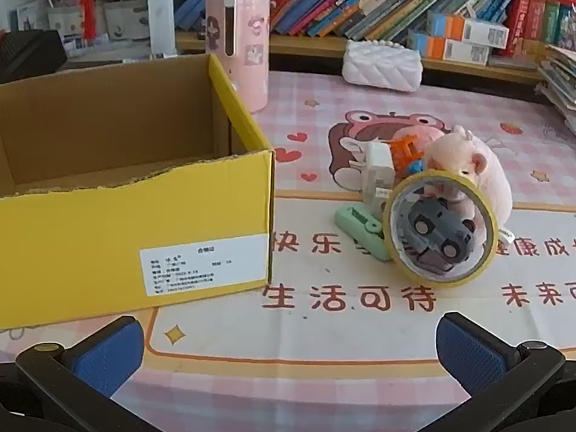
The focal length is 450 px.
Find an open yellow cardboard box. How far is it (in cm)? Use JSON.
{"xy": [91, 253], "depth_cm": 27.4}
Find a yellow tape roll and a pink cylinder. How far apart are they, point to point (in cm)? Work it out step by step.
Yellow tape roll: at (441, 230), depth ≈ 34.4 cm
Pink cylinder: at (239, 48), depth ≈ 53.1 cm
Gap in the image plane ≈ 28.5 cm
Depth gap = 53.1 - 34.4 = 18.7 cm
Distance = √(gap in the image plane² + depth gap²) = √(28.5² + 18.7²) = 34.1 cm
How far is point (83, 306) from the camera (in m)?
0.296
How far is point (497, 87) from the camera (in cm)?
75.7
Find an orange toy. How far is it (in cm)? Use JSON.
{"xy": [405, 150], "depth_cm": 44.6}
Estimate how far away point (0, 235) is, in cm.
23.8
